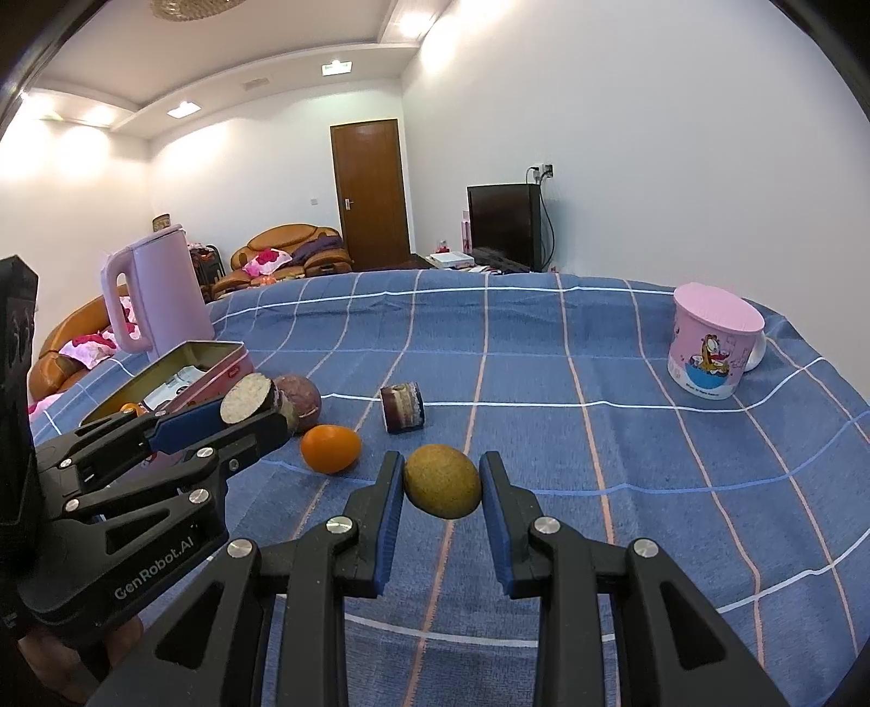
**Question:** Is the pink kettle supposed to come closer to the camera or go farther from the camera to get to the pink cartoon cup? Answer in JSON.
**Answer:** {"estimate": "closer"}

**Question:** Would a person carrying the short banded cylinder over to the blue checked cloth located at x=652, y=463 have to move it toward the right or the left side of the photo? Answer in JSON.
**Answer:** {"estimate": "right"}

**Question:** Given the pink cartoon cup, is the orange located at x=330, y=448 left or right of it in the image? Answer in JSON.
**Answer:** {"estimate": "left"}

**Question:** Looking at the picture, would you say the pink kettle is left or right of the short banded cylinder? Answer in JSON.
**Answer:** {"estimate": "left"}

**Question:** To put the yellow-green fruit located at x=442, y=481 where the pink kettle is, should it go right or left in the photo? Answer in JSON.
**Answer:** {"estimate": "left"}

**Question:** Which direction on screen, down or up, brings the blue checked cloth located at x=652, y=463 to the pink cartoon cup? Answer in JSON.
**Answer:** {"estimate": "up"}

